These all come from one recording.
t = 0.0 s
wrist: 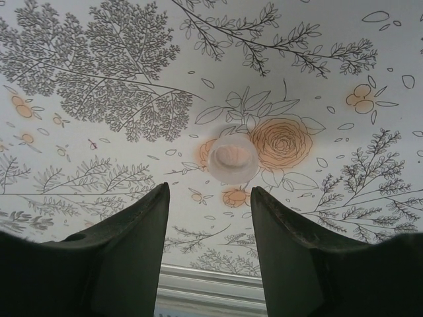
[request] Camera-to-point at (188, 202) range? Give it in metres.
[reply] 0.208
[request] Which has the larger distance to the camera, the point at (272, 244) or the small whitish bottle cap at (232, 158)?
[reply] small whitish bottle cap at (232, 158)
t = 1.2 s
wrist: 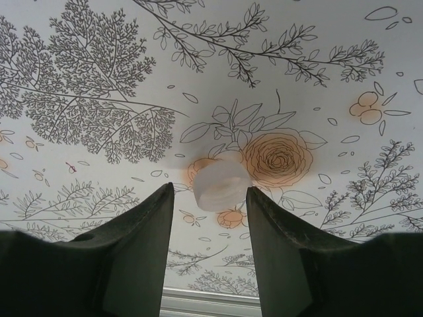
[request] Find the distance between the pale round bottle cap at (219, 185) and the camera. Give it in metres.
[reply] 0.139
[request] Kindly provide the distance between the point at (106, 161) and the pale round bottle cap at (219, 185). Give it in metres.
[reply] 0.077
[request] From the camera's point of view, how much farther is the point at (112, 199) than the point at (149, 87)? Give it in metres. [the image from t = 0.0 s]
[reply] 0.062
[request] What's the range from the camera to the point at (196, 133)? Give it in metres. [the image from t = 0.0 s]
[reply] 0.172
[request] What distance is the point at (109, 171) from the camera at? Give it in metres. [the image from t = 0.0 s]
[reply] 0.203
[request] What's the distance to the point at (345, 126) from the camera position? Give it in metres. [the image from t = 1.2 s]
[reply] 0.131
